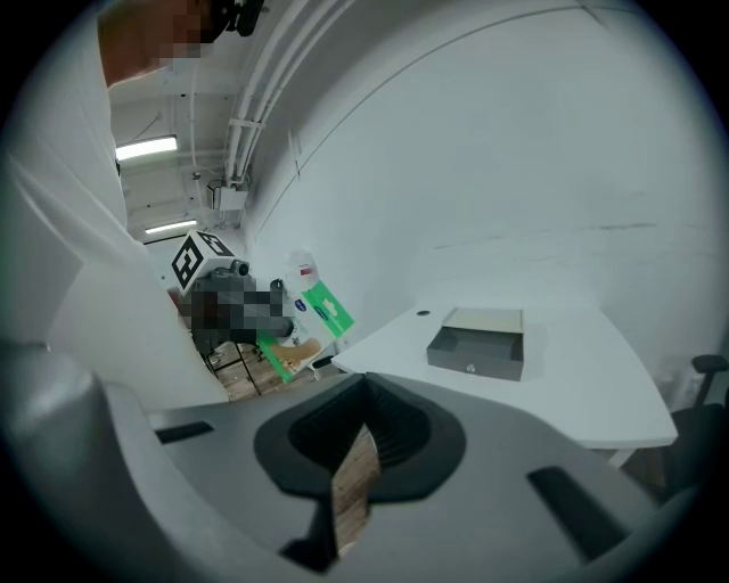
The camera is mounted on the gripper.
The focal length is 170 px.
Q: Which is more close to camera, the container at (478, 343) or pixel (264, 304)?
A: I'd say pixel (264, 304).
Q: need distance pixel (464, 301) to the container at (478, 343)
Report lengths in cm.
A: Somewhere around 34.5 cm.
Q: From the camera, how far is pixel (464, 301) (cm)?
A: Approximately 71.8 cm.
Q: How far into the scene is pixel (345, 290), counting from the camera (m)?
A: Maybe 1.322 m.
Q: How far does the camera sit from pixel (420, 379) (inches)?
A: Roughly 14.4 in from the viewpoint.
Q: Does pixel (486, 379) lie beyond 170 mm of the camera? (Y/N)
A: Y
